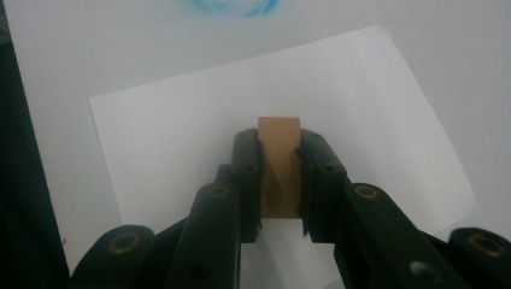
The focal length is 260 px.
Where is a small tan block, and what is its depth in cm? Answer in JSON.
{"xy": [277, 163], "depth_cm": 9.0}
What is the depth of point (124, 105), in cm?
11.2
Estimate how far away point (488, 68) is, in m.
0.14
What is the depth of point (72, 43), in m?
0.12
